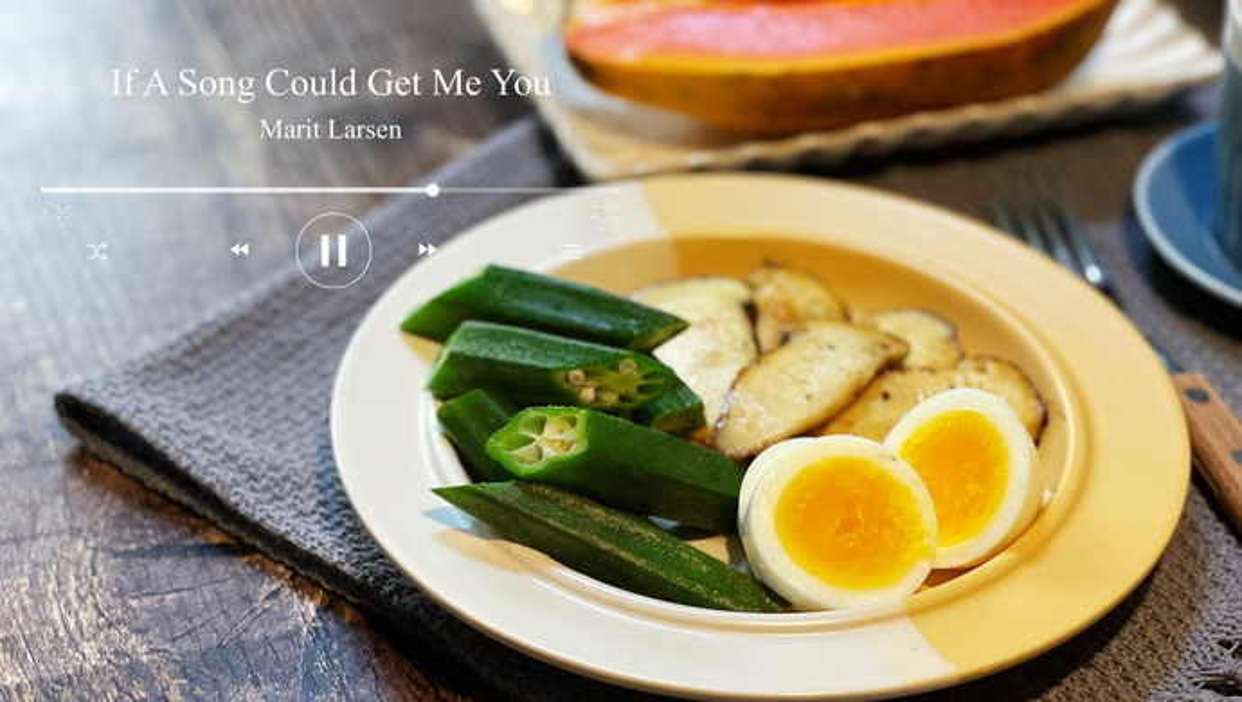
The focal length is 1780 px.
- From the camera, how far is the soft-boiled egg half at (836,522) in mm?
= 439
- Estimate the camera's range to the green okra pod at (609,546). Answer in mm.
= 443
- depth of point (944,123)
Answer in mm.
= 628
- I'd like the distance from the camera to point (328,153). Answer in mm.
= 651
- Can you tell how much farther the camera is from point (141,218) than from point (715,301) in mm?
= 87
